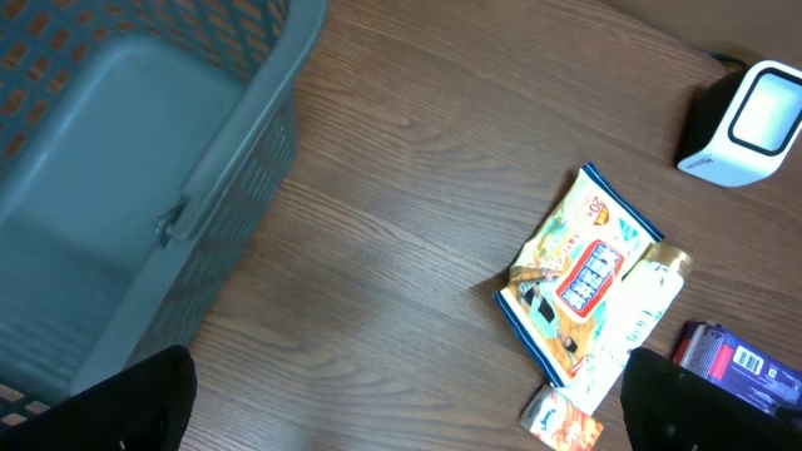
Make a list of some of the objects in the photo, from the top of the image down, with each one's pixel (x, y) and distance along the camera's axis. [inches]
1. white black electronic device: [744, 125]; 17.7 in
2. blue plastic basket: [144, 144]; 16.5 in
3. white bottle: [648, 290]; 17.7 in
4. snack bag: [553, 298]; 17.5 in
5. purple box: [709, 351]; 17.6 in
6. snack bag: [549, 416]; 17.2 in

